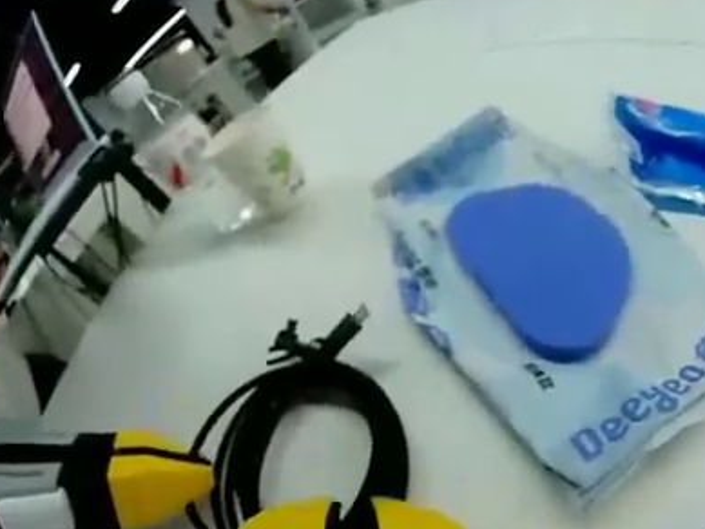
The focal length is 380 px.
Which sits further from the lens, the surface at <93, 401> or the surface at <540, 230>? the surface at <93, 401>
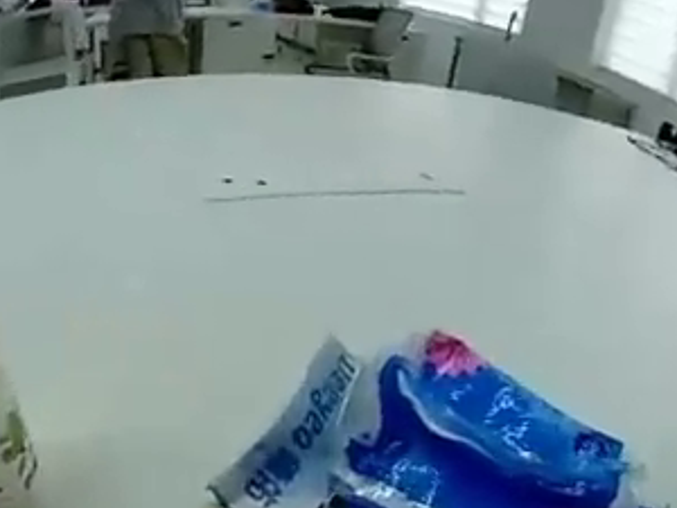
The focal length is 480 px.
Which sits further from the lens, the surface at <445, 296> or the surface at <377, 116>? the surface at <377, 116>
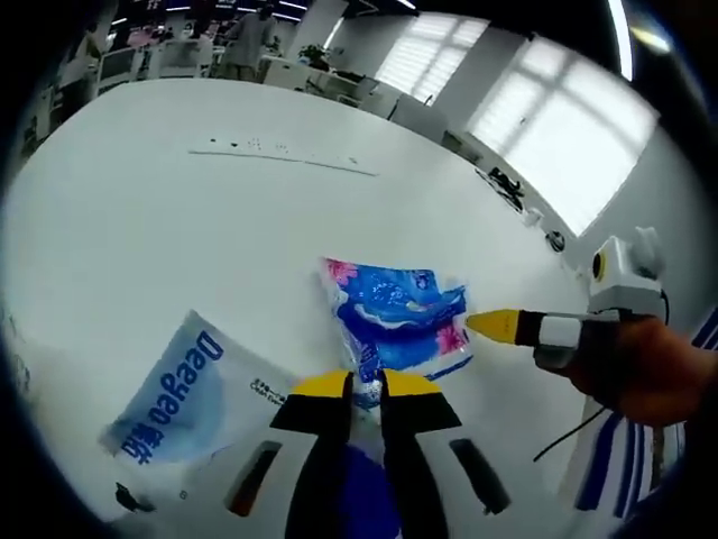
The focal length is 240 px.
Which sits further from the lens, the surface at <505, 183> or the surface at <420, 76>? the surface at <420, 76>
